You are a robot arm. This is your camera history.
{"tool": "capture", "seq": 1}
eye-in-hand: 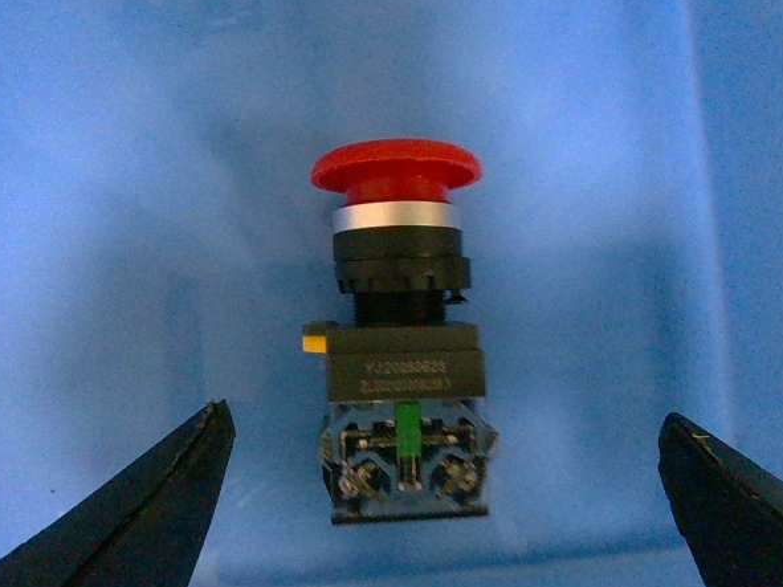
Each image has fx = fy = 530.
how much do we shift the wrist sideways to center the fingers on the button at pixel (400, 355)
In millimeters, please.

6 mm to the left.

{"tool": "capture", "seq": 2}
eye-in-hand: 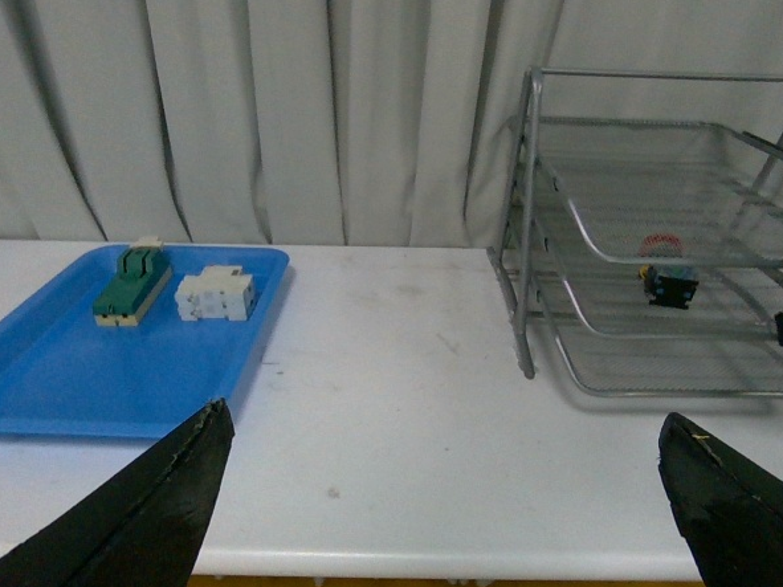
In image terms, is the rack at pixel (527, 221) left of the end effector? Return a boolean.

False

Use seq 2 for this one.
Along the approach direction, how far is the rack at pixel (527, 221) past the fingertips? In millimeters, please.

376 mm.

